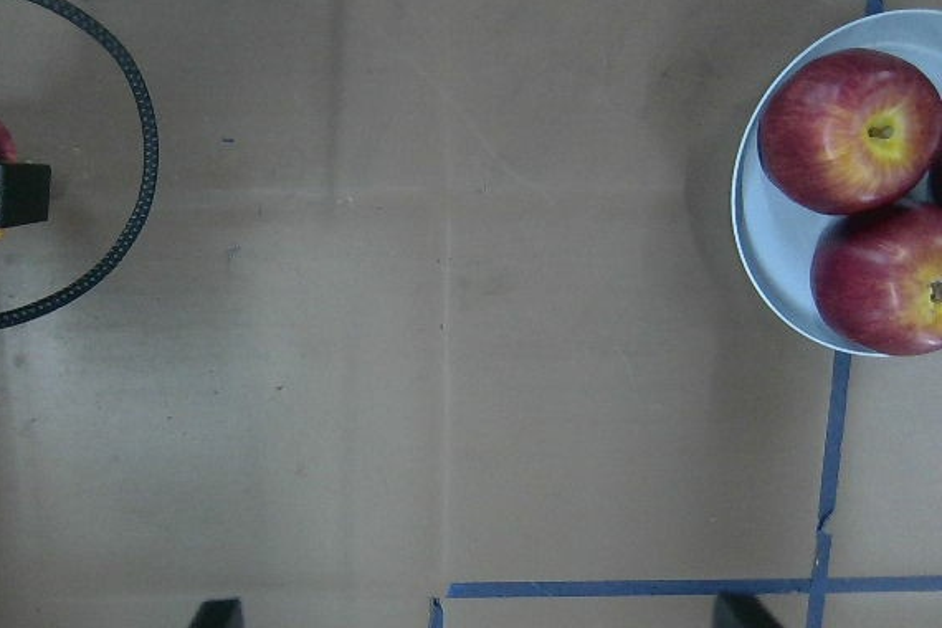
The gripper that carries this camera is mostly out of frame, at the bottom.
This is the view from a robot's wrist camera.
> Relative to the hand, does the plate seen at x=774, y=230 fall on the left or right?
Right.
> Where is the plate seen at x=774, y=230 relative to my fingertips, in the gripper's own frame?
Right 0.187 metres; up 0.087 metres; forward 0.282 metres.
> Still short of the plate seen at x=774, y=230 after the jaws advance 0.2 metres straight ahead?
Yes.
